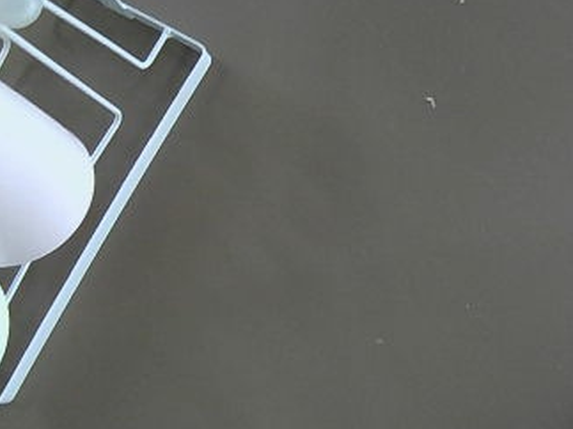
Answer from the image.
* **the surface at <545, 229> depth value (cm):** 41.6
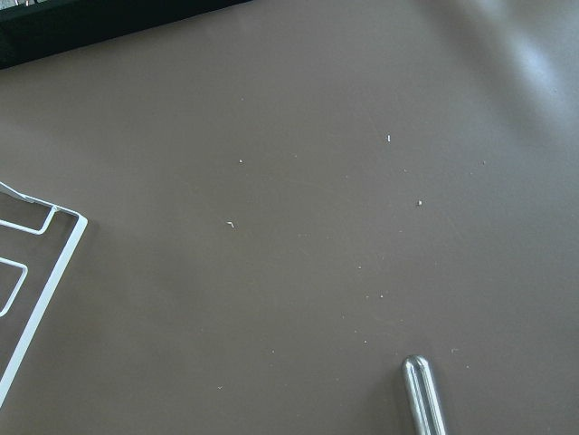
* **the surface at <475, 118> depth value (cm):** 42.6
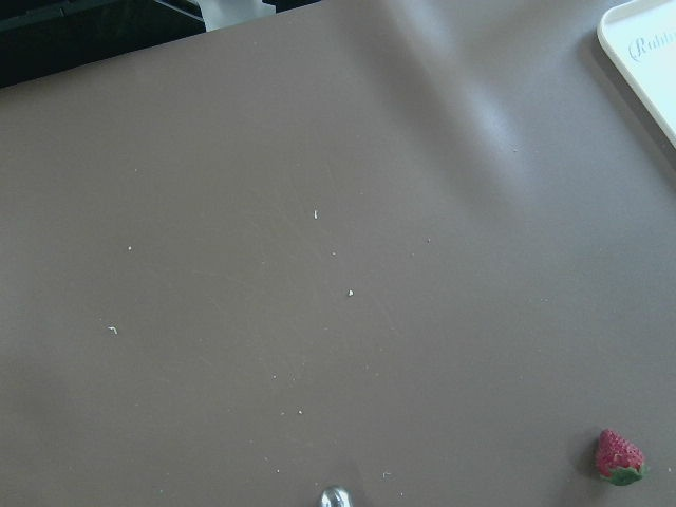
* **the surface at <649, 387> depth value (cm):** 38.5
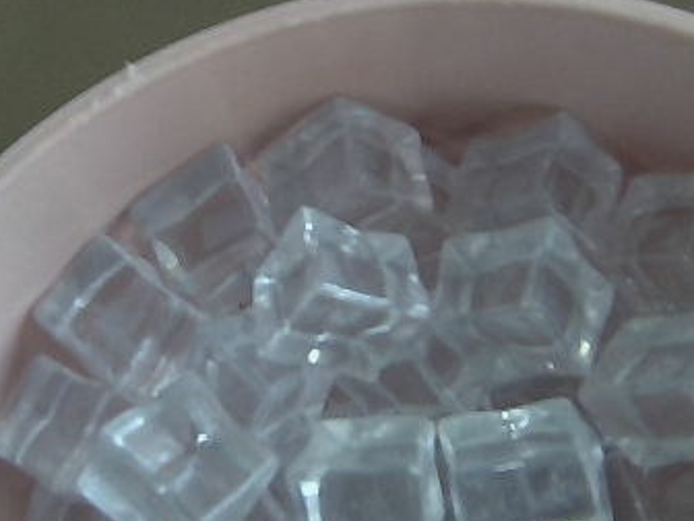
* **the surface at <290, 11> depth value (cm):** 14.0
